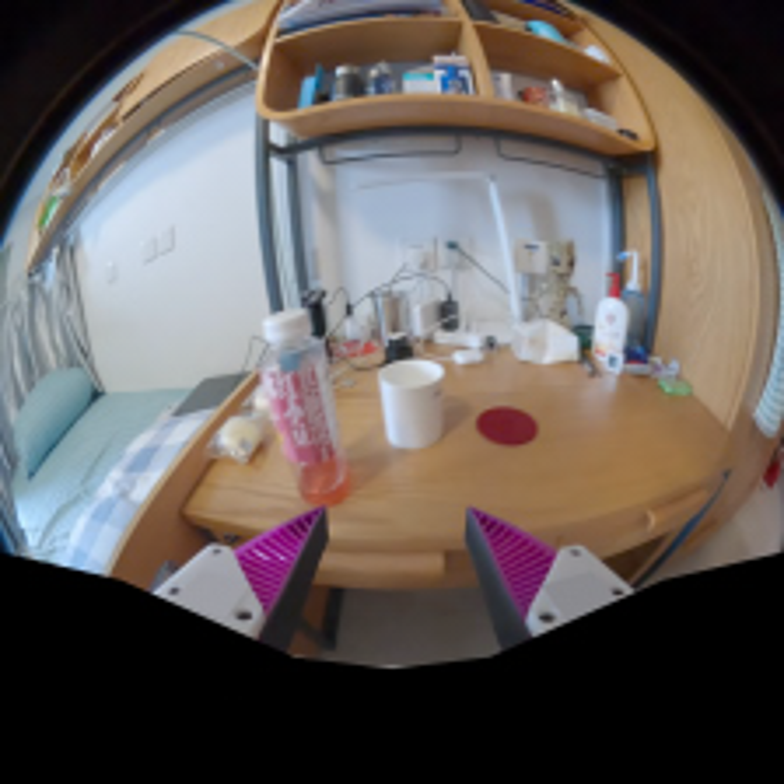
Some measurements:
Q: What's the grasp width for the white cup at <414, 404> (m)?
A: 0.067m
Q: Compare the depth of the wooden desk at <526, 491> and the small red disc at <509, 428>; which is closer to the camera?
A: the wooden desk
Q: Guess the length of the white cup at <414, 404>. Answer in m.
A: 0.106m
